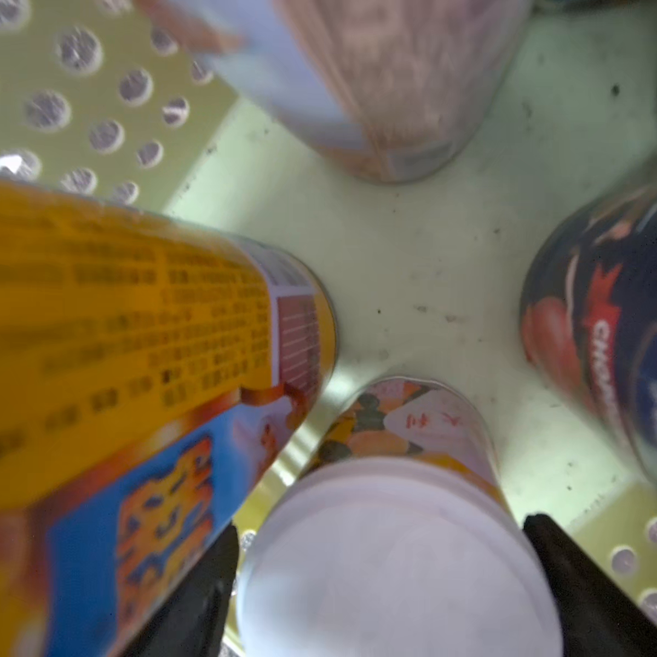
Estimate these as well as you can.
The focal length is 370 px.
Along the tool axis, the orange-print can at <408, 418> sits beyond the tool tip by 0.9 cm.
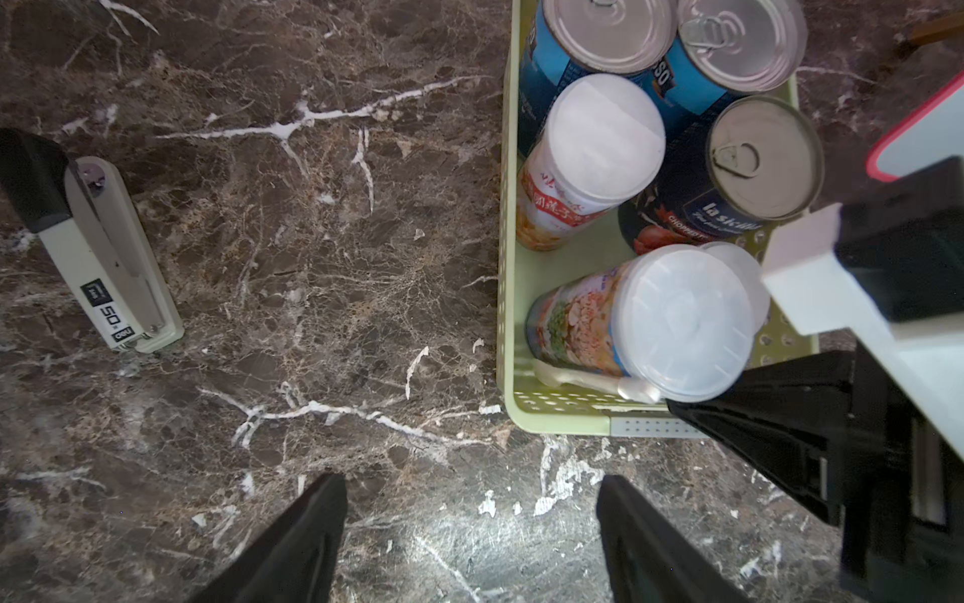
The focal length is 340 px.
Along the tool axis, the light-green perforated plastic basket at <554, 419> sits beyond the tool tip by 8.6 cm.
